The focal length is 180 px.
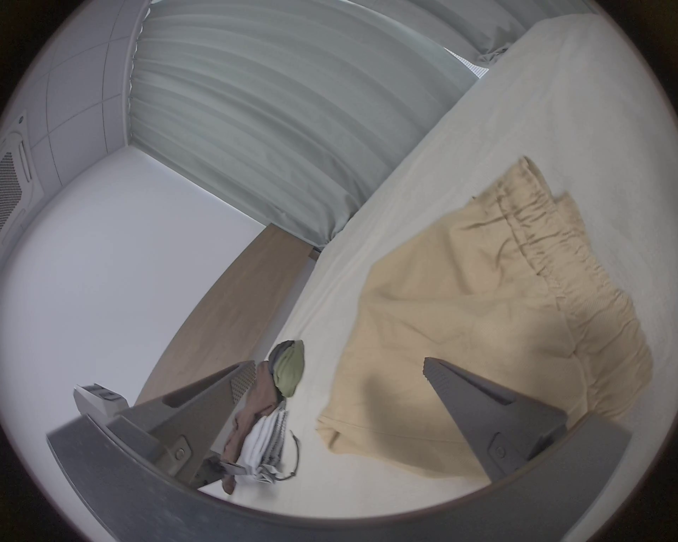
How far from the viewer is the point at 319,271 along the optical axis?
96.0cm

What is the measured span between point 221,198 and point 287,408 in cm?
152.2

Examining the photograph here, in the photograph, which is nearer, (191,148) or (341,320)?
(341,320)

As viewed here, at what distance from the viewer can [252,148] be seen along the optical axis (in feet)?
3.179

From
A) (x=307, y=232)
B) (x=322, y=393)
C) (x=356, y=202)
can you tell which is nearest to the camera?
(x=322, y=393)

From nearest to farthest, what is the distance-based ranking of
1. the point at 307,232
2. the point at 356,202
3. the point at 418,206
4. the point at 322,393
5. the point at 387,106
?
the point at 322,393 < the point at 418,206 < the point at 387,106 < the point at 356,202 < the point at 307,232

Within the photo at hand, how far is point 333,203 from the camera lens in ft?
3.710

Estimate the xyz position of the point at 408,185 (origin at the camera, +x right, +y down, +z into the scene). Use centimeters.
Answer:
(20.2, -25.1, 48.0)

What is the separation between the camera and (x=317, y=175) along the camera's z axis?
3.318ft

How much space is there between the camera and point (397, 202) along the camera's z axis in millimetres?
476

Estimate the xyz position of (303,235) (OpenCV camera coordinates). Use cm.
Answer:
(-26.4, -27.6, 136.1)

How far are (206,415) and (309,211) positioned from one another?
1289mm

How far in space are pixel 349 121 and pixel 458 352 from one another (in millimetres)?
1038

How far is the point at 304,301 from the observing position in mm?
838

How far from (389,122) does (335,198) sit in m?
0.534

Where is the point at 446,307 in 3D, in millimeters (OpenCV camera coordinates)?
(85, 28, 129)

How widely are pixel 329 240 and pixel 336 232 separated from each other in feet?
0.301

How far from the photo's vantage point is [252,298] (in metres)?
1.016

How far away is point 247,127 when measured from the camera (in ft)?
2.823

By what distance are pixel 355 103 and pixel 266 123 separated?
20.81 inches

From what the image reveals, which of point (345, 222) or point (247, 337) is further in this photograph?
point (345, 222)

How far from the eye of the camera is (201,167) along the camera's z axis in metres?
1.106

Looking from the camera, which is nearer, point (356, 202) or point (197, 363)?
point (197, 363)
